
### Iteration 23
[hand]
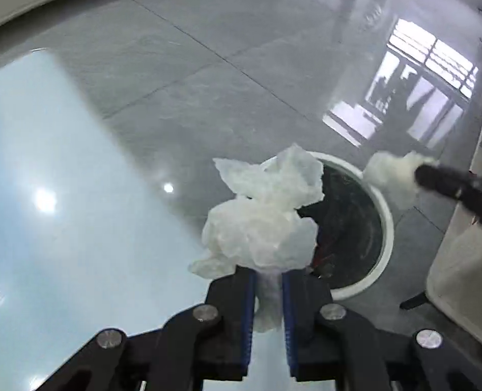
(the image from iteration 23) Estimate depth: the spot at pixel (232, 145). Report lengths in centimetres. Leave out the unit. 84.2
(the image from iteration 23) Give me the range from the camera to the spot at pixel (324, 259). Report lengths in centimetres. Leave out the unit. 60.0

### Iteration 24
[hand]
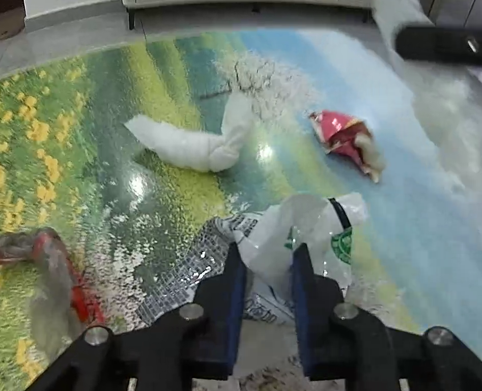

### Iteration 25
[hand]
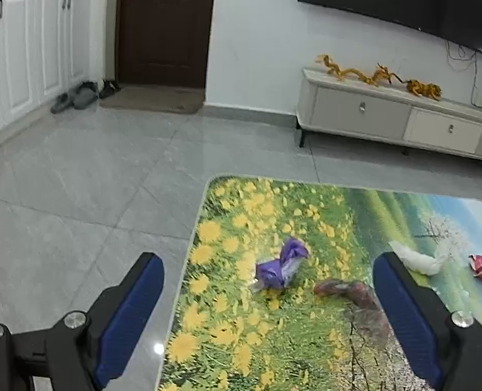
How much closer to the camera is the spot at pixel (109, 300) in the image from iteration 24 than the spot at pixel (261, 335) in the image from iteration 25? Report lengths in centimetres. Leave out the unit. 13.9
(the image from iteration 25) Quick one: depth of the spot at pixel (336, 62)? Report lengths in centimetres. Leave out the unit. 174.7
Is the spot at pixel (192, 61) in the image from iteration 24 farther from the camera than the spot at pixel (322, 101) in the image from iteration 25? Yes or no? No
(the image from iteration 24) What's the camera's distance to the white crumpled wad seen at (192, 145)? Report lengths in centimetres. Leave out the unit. 19.7
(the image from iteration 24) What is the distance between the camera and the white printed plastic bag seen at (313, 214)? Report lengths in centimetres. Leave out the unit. 12.7
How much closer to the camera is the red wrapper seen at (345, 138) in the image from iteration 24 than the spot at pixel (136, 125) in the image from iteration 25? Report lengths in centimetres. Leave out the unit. 163.6
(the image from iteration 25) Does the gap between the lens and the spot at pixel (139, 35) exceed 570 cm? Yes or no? No
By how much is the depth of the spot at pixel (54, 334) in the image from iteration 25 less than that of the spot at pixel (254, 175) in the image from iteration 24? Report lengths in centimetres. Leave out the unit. 14.7
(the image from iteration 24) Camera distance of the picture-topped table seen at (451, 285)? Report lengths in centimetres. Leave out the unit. 17.2
